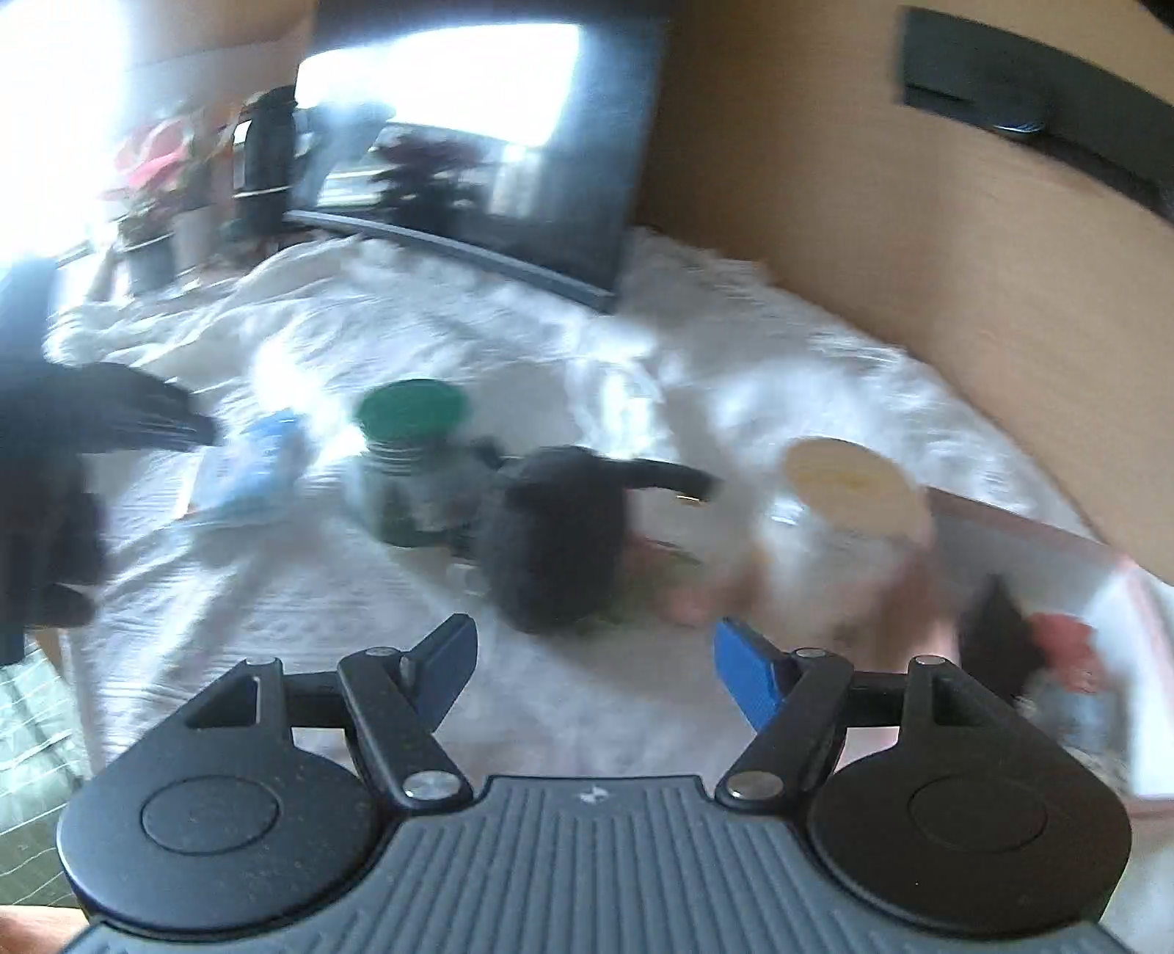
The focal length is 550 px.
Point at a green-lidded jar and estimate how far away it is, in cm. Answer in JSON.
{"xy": [417, 485], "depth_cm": 26.8}
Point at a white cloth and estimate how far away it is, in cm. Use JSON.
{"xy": [711, 369], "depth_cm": 40.9}
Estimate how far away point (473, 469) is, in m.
0.281
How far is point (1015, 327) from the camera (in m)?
0.298
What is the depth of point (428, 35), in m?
0.421
